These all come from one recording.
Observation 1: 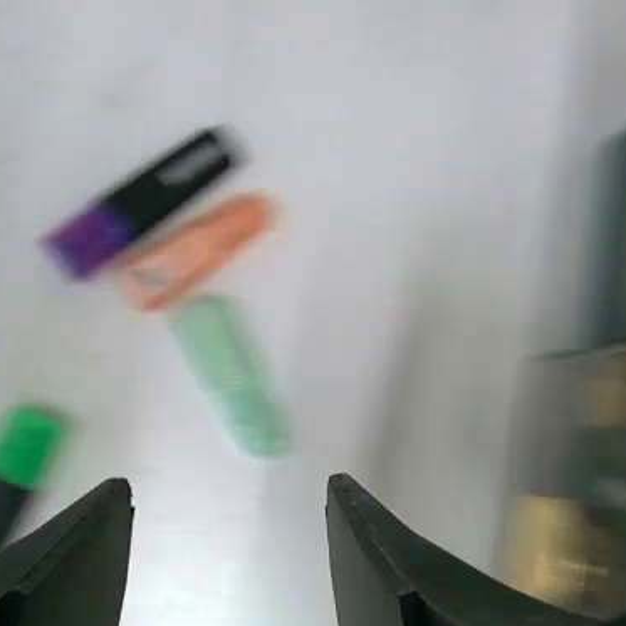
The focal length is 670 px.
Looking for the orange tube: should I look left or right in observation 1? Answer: left
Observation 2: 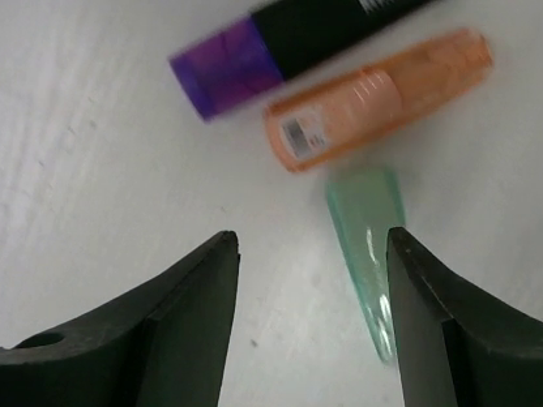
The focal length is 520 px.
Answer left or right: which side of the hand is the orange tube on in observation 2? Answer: right
